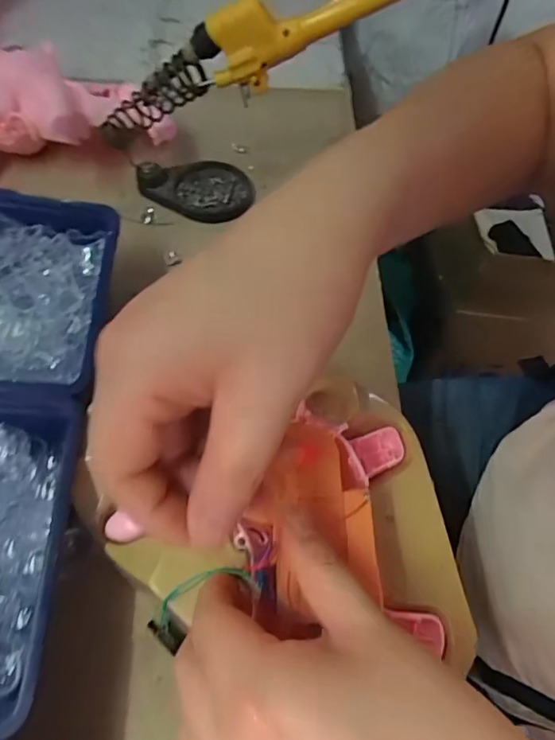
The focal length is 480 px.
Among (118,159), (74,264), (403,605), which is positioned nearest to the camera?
(403,605)

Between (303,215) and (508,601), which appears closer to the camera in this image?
(303,215)

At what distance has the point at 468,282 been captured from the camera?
0.721m

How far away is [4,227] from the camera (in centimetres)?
30.8

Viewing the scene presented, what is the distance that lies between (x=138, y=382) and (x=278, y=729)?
0.099m

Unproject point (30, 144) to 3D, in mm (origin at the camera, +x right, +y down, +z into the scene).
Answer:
(-199, -181, 387)

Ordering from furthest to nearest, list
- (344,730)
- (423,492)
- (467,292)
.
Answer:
(467,292) → (423,492) → (344,730)

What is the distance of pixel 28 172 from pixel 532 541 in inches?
18.12

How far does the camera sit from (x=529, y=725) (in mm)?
266

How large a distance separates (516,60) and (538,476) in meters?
0.236

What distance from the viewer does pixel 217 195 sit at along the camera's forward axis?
0.405 meters

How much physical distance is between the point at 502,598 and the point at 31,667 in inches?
9.57

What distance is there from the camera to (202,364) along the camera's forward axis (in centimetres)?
13.3

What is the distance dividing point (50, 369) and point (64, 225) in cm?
10.3

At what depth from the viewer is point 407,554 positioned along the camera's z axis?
239mm

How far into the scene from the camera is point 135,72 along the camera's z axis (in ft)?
1.672

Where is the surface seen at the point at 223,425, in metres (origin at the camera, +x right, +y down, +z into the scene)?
(-0.015, 0.016, 0.139)

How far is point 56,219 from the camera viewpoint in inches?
12.42

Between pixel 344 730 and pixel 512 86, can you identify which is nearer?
pixel 344 730

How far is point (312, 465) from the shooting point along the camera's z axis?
223mm

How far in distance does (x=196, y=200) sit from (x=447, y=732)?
1.248 ft

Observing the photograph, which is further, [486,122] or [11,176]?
[11,176]

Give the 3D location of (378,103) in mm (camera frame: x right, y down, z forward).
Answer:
(172, -454, 819)
